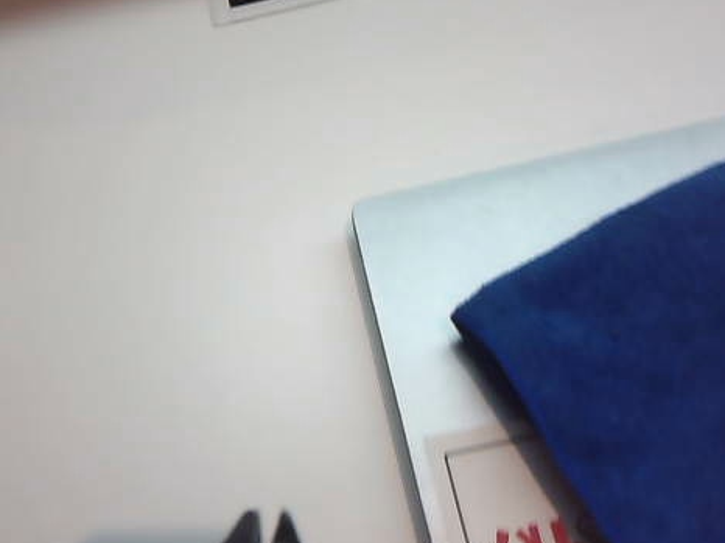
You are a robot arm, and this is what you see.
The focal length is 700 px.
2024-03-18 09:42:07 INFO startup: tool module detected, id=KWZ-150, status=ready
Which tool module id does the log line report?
The log line reports the tool module id KWZ-150.
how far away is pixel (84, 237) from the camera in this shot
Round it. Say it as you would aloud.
Forty centimetres.
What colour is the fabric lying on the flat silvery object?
Dark blue
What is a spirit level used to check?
A spirit level is used to check whether a surface is horizontal or vertical.
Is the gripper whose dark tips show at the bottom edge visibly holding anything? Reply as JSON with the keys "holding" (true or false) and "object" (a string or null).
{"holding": false, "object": null}
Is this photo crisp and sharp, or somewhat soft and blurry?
Somewhat soft and blurry
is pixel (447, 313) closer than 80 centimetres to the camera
Yes.
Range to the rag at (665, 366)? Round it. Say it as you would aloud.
Twenty-nine centimetres.
